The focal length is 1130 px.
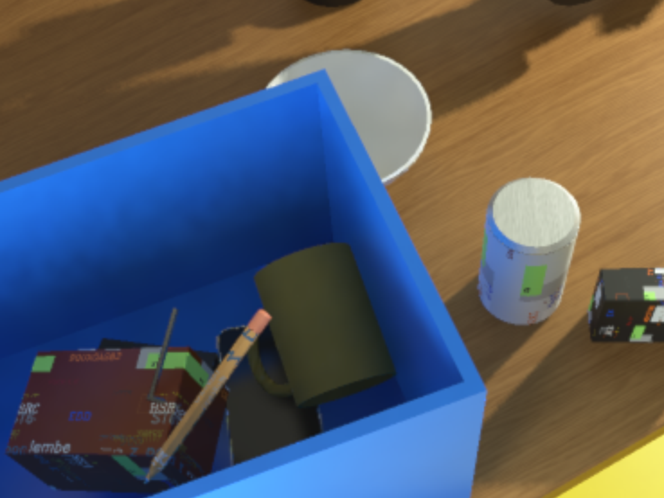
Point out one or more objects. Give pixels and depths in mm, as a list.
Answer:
- pencil (209,392): 710 mm
- box (114,421): 749 mm
- can (528,250): 824 mm
- mug (321,328): 828 mm

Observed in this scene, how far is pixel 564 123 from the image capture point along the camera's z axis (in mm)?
1023

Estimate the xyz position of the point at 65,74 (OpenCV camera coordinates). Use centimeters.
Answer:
(-26.2, -17.2, 108.5)

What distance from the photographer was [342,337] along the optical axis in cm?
82.7

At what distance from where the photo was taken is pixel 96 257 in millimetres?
860

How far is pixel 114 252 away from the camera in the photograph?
86.3 cm

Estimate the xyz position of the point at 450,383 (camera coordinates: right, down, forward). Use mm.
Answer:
(72, 83, 708)

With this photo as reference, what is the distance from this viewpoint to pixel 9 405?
90.9 cm

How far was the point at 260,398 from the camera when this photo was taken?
893 millimetres

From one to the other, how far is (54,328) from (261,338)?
0.173m

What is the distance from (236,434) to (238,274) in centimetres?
14.7

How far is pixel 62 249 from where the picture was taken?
833mm

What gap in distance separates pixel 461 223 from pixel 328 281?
18.5 cm

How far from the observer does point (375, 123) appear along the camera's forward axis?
1.029 metres
